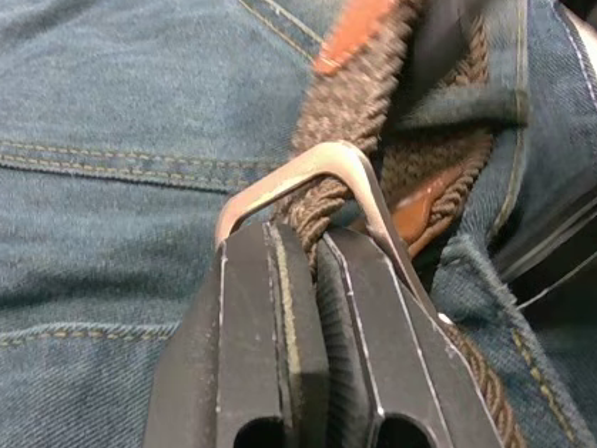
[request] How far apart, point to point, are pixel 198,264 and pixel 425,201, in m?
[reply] Approximately 0.067 m
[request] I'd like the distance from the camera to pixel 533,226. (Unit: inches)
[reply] Approximately 5.7 in
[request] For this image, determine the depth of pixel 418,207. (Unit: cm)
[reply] Approximately 13.0 cm
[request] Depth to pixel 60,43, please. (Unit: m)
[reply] Approximately 0.240 m
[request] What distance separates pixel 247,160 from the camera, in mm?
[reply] Approximately 189 mm
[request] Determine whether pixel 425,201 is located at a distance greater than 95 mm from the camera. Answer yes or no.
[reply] Yes
